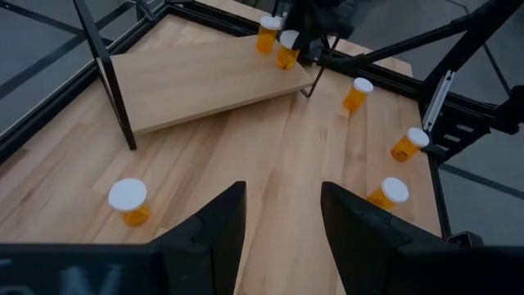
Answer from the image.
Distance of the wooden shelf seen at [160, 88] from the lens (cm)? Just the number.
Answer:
48.1
